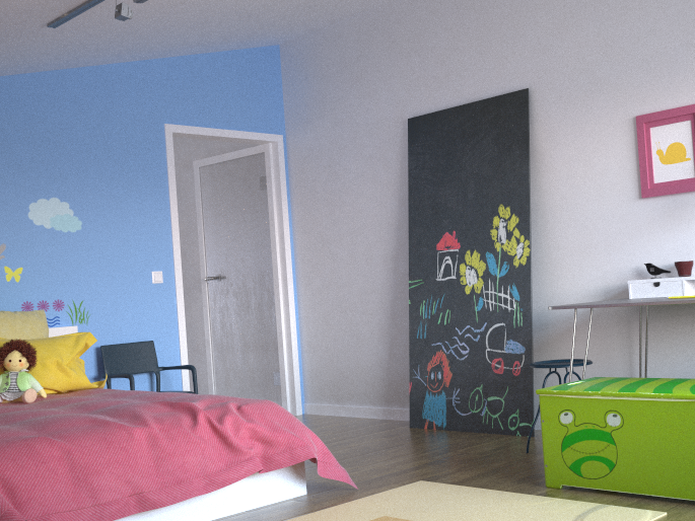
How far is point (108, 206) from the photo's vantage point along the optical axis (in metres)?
5.83

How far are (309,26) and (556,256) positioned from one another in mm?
2492

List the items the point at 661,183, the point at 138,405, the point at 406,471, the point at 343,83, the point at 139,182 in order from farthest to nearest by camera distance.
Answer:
the point at 343,83 > the point at 139,182 > the point at 661,183 > the point at 406,471 > the point at 138,405

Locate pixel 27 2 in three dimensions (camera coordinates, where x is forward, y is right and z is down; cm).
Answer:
(378, -132, -107)

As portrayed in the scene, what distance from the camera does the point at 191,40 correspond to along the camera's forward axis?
225 inches

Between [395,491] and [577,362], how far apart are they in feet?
4.36

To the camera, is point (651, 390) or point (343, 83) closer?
point (651, 390)

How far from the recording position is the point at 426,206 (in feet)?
18.9

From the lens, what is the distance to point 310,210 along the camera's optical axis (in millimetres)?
6711

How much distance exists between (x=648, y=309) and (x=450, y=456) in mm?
1320

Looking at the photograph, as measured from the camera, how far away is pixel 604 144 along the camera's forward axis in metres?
4.93

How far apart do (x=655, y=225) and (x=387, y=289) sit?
2.02 meters

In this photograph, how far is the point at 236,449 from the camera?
367 cm

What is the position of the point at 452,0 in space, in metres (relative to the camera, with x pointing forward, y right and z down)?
(5.69, 0.66, -1.64)

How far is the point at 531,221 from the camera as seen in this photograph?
5.29m

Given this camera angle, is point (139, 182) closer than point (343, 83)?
Yes

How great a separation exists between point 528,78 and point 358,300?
1.99m

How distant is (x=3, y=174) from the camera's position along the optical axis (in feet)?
17.6

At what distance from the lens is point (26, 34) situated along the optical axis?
4.42 metres

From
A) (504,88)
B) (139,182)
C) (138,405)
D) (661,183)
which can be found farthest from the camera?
(139,182)

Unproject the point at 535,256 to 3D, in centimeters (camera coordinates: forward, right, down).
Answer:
(528, 111, -2)

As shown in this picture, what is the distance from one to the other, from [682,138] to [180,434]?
115 inches
